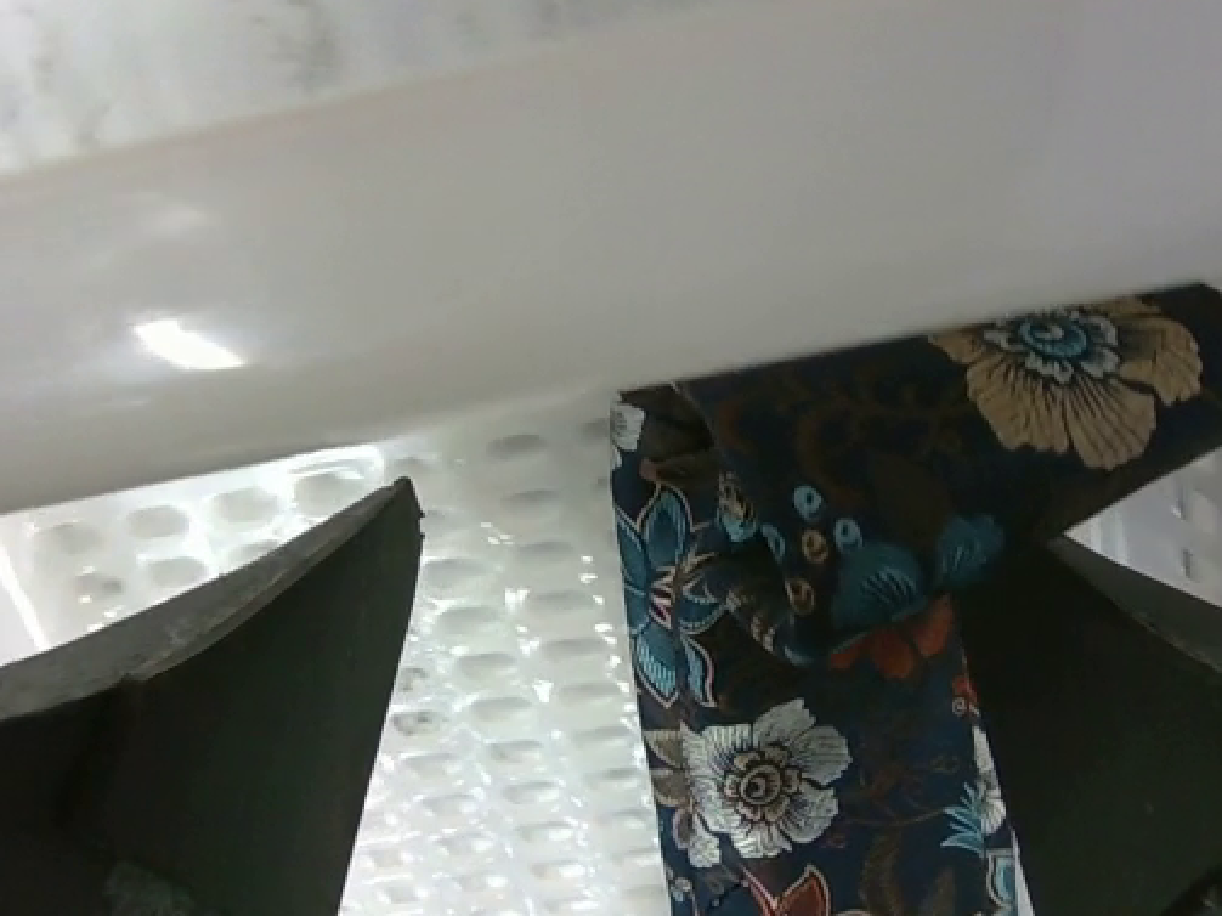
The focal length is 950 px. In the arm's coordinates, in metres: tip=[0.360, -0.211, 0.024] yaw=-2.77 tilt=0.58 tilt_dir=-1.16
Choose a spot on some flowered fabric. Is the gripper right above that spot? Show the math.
Flowered fabric: at (805, 504)
Where the gripper would land: (678, 516)
Error right in the picture ≈ 0.016 m
Error up in the picture ≈ 0.021 m
Picture right, in the arm's axes = (cos(yaw), sin(yaw)) = (cos(-2.77), sin(-2.77)) = (-0.932, -0.363)
Picture up, in the arm's axes = (-sin(yaw), cos(yaw)) = (0.363, -0.932)
Move = error right × picture right + error up × picture up = 0.016 × (-0.932, -0.363) + 0.021 × (0.363, -0.932) = (-0.007, -0.025) m
Target = tip + move = (0.360, -0.211) + (-0.007, -0.025) = (0.353, -0.236) m
Length of the move = √((-0.007)² + (-0.025)²) = 0.026 m
Lined up (within 0.02 m)? 0.026 ≥ 0.02, so no
